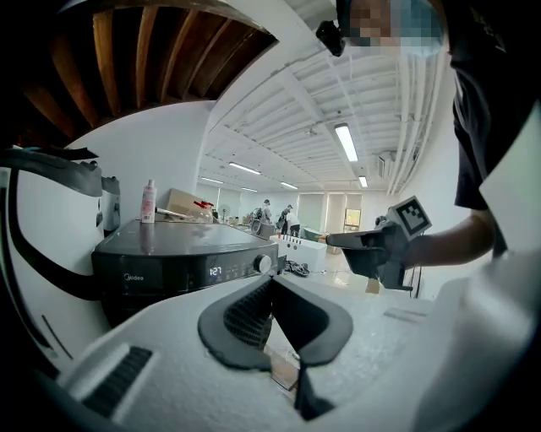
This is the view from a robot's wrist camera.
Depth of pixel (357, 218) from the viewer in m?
4.21 metres
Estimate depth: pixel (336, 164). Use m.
3.41 metres
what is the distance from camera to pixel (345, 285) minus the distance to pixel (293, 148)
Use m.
-0.87 metres
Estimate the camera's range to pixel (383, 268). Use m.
0.17 metres
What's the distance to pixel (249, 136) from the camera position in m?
2.63 metres
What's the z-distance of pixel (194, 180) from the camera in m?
1.58 metres
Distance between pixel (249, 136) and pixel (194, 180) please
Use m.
1.78 metres
